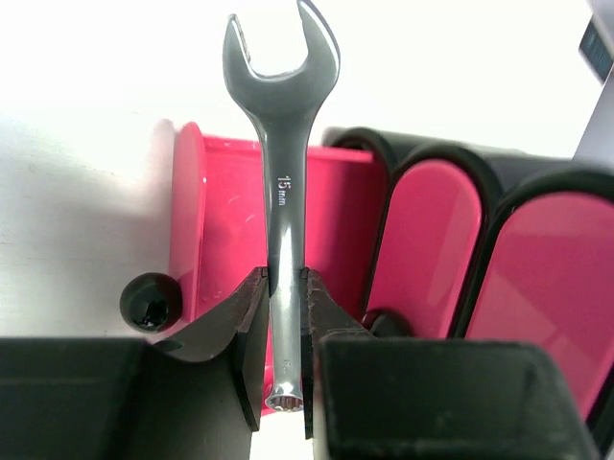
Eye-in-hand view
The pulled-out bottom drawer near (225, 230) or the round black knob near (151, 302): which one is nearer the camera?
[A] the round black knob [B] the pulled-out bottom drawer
A
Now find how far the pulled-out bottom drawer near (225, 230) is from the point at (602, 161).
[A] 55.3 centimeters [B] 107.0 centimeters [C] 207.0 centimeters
A
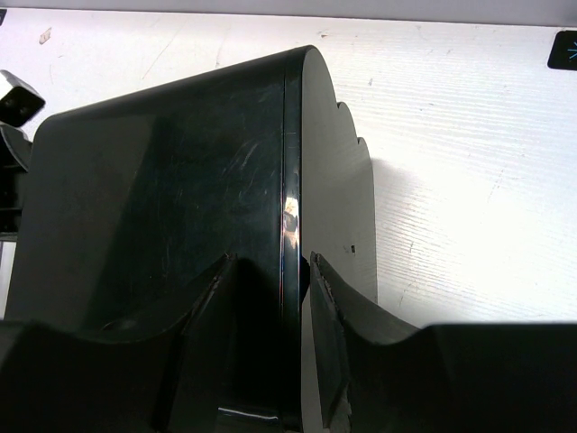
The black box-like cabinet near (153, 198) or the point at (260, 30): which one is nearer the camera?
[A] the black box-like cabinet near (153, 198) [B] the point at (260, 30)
A
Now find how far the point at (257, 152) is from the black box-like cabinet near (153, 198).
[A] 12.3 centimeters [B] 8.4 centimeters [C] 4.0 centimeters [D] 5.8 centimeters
D
